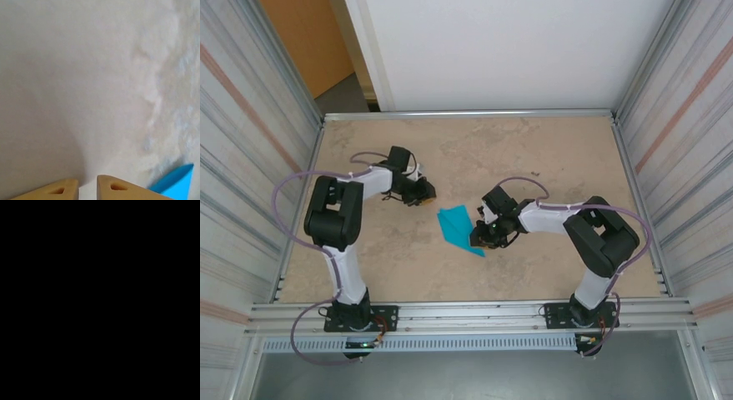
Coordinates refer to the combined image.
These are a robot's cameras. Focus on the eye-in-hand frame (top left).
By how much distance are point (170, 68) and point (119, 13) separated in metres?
0.04

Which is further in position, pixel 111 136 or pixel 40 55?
pixel 111 136

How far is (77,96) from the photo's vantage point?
79mm

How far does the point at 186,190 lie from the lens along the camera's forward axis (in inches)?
6.10

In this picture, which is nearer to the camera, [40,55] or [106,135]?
[40,55]

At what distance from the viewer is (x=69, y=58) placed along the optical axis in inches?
2.83

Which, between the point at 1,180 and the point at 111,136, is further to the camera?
the point at 111,136

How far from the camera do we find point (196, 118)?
0.476ft

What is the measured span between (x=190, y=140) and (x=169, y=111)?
0.131 ft

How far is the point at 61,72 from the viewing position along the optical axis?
7.2 centimetres

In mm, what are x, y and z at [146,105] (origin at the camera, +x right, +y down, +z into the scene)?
(20, 2, 107)

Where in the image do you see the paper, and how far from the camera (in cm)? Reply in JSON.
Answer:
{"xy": [178, 182], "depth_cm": 14.2}

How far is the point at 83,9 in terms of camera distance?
6.9 cm

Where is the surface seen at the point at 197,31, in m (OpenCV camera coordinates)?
(0.045, -0.032, 0.114)

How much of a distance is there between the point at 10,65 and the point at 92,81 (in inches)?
1.15

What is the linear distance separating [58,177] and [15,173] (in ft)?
0.06

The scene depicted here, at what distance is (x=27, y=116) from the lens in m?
0.07

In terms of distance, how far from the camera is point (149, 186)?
0.14 metres
